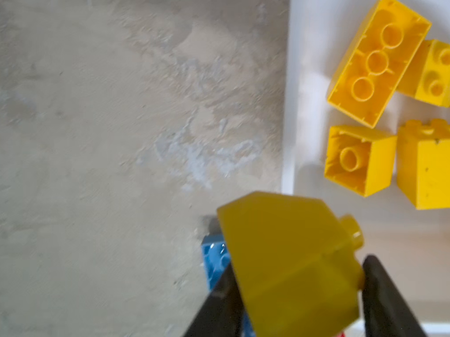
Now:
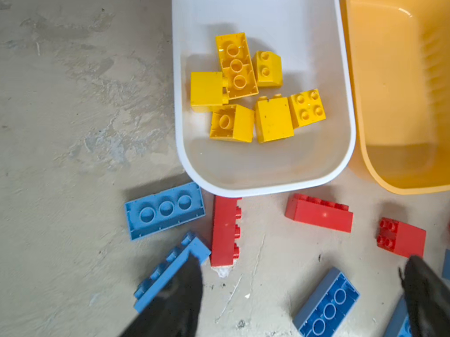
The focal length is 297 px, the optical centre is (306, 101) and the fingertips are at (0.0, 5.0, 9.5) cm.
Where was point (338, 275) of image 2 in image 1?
out of view
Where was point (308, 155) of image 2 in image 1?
out of view
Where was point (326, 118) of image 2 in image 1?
out of view
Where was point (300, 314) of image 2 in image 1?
out of view
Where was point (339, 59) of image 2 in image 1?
out of view
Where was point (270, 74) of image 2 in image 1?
[443, 92]
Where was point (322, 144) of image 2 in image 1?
out of view
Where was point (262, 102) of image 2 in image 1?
[427, 144]
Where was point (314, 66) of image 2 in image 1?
out of view
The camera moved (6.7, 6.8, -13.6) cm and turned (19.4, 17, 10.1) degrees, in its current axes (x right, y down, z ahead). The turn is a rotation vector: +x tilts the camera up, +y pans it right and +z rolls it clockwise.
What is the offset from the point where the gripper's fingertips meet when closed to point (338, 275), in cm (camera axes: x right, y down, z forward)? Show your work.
Match in image 1: out of view, so can't triangulate
Depth by eye ~ 29.6 cm
Right of the camera ~ 3.2 cm
Down from the camera ~ 16.4 cm
Offset = (right, down, depth) - fingertips = (3.2, 16.4, 29.6) - (0.0, 5.0, 9.5) = (3.2, 11.4, 20.1) cm
Between the fingers? no
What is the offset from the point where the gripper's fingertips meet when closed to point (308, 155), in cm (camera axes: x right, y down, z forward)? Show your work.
Match in image 1: out of view, so can't triangulate
Depth by eye ~ 32.4 cm
Right of the camera ~ 0.2 cm
Down from the camera ~ 5.6 cm
Offset = (right, down, depth) - fingertips = (0.2, 5.6, 32.4) - (0.0, 5.0, 9.5) = (0.2, 0.6, 22.9) cm
Between the fingers? no
